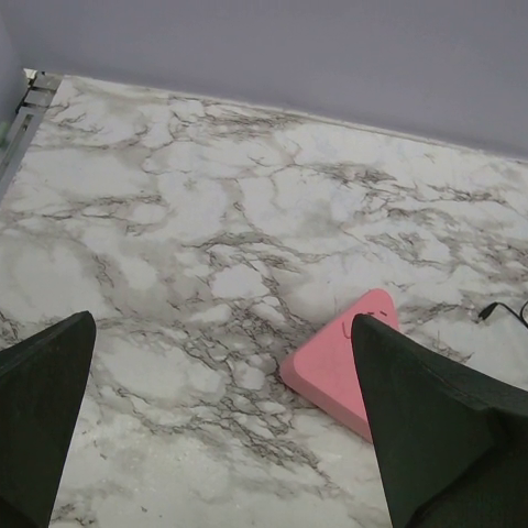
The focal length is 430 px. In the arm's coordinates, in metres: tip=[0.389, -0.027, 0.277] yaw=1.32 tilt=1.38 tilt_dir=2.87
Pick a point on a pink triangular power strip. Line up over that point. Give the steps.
Pink triangular power strip: pixel (318, 371)
Spot straight below the gripper: (199, 435)
Offset right in the picture ≈ 0.097 m
Offset up in the picture ≈ 0.047 m
Picture right, in the arm's axes = (cos(yaw), sin(yaw)) = (cos(1.32), sin(1.32)) = (0.248, 0.969)
Picture up, in the arm's axes = (-sin(yaw), cos(yaw)) = (-0.969, 0.248)
Move = offset right · picture right + offset up · picture up = 0.097 · (0.248, 0.969) + 0.047 · (-0.969, 0.248) = (-0.021, 0.106) m
Target = tip + move = (0.389, -0.027) + (-0.021, 0.106) = (0.368, 0.079) m
Length of the move = √((-0.021)² + 0.106²) = 0.108 m
Lined up before moving (within 0.02 m)? 0.108 ≥ 0.02, so no
